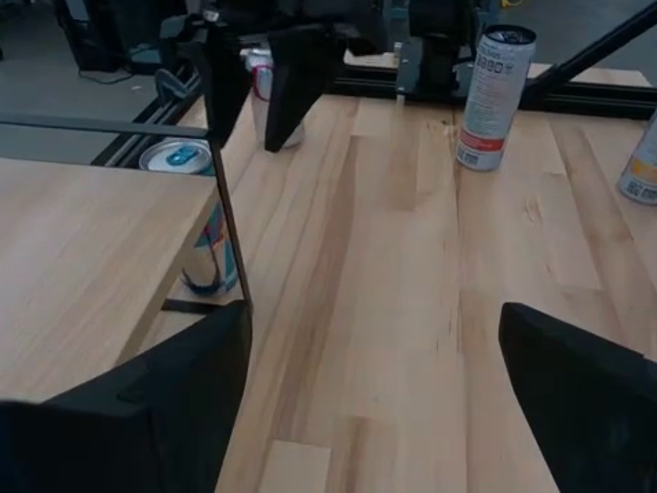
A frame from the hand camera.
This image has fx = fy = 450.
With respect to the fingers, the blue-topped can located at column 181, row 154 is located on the left.
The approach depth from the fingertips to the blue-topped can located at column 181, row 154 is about 23.9 centimetres.
